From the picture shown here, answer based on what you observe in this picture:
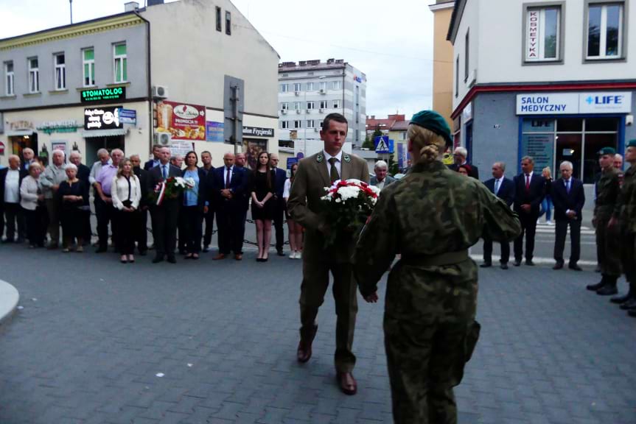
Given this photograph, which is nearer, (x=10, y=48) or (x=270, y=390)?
(x=270, y=390)

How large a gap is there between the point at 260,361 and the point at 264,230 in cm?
591

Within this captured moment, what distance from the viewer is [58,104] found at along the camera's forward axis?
101 feet

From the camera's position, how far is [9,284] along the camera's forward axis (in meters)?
8.07

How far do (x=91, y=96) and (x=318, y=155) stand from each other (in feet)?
91.6

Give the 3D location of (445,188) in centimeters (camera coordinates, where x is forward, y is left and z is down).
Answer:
(294, -66, -12)

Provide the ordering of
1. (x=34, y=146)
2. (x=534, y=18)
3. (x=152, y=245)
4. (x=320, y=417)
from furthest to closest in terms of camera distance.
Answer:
(x=34, y=146)
(x=534, y=18)
(x=152, y=245)
(x=320, y=417)

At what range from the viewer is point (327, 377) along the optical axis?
4746 millimetres

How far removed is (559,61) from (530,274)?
13.6 metres

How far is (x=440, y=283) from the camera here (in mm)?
2945

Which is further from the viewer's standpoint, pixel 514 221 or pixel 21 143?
pixel 21 143

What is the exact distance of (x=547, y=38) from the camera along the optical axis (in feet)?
67.1

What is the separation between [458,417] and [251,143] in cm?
3242

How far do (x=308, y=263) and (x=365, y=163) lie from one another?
999mm

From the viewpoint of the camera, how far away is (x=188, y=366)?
498cm

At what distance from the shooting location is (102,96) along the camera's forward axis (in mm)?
29062

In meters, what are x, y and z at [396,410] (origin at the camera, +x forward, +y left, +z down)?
(3.00, -0.41, 1.05)

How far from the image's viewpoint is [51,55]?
31234 millimetres

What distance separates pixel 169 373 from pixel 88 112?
27752mm

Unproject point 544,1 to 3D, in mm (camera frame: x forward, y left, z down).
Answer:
(20031, -8005, -7447)

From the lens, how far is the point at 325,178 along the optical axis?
4703 millimetres

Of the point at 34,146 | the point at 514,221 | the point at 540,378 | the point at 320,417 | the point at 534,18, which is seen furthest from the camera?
the point at 34,146

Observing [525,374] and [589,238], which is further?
[589,238]
